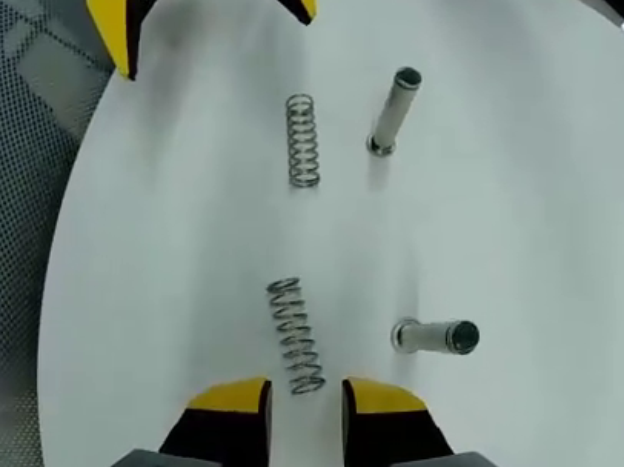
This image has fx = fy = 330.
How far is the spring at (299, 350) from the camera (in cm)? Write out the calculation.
Actual span ≈ 5.3 cm
Edges: (282, 280), (309, 391)
Apparent span = √((309 - 282)² + (391 - 280)²) = 114 px
Distance from the camera = focal length × actual span / apparent span = 330 × 5.3 / 114 = 15.3 cm
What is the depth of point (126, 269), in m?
0.153
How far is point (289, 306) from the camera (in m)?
0.146
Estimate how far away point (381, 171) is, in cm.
16.7
